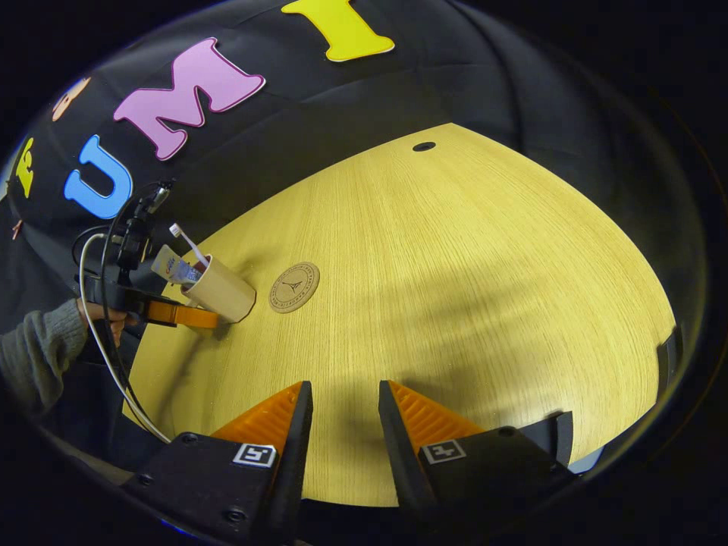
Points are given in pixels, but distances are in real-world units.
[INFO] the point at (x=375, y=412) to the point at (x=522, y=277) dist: 18.3 centimeters.
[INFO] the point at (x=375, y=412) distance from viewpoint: 16.9 centimeters.
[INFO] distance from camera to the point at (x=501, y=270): 20.4 centimeters.
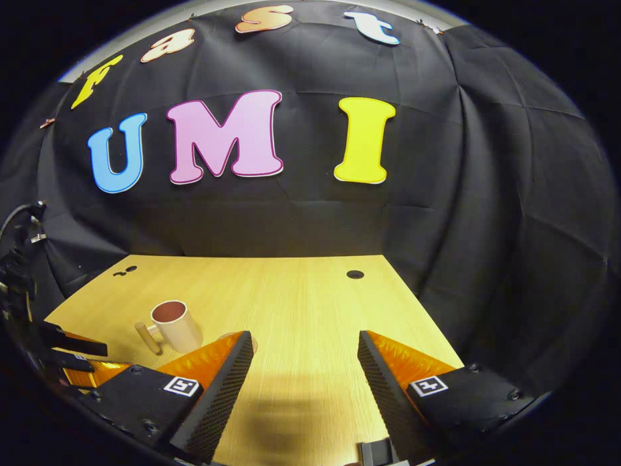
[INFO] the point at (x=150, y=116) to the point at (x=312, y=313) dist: 82.9 centimeters.
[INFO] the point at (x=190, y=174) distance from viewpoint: 57.4 centimeters.
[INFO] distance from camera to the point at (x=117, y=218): 61.0 centimeters.
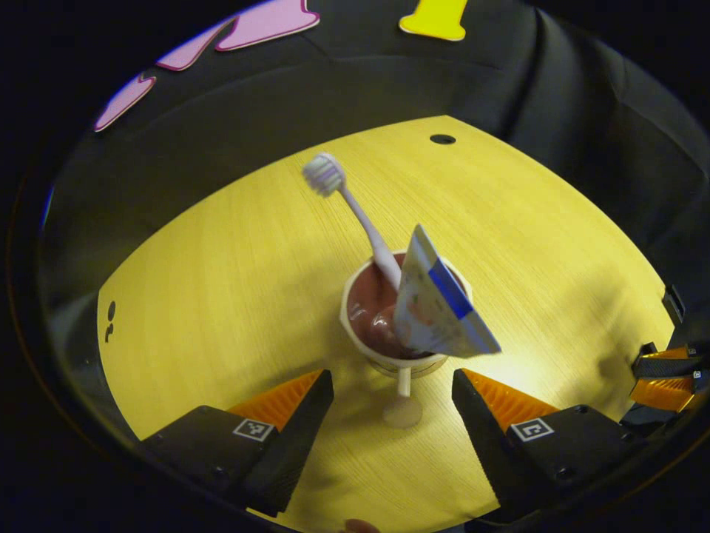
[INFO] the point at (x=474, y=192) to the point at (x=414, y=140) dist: 18.8 centimeters.
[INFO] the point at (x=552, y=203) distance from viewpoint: 27.1 centimeters.
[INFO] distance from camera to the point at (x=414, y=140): 39.1 centimeters.
